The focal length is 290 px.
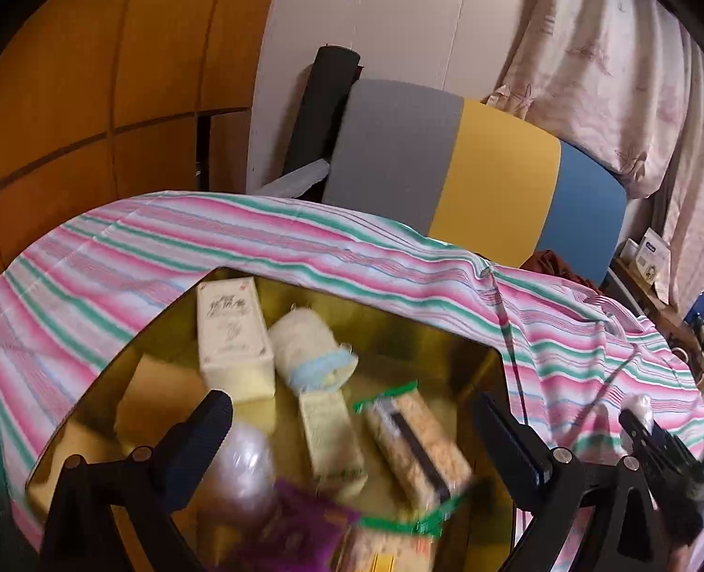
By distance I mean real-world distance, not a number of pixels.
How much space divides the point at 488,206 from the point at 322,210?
0.63 metres

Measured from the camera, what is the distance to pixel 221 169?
1031 millimetres

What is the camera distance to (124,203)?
455mm

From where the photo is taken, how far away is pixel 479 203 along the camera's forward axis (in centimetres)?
82.9

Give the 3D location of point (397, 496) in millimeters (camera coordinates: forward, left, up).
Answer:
(156, -31, -143)

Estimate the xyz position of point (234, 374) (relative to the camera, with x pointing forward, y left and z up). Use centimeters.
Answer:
(17.6, 7.9, -5.9)

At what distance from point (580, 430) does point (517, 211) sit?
785 millimetres

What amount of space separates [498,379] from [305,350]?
0.506 ft

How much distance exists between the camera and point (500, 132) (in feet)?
2.44

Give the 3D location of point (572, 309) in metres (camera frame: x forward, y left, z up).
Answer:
(0.386, -0.379, -0.032)

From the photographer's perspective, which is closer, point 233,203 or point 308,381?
point 308,381

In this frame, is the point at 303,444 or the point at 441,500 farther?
the point at 303,444

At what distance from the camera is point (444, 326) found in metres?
0.29

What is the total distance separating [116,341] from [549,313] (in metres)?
0.58

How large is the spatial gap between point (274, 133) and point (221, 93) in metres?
0.35

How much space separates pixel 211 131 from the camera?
84.7 centimetres

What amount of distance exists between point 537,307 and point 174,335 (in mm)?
486

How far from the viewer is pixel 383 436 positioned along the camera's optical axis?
0.18 m

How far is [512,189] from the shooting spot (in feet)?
2.58

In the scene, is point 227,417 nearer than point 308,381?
Yes

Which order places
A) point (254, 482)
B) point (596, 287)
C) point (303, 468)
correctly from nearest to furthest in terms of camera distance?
point (254, 482) → point (303, 468) → point (596, 287)

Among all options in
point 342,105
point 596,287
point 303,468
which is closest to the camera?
point 303,468

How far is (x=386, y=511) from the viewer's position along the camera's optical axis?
0.15 m
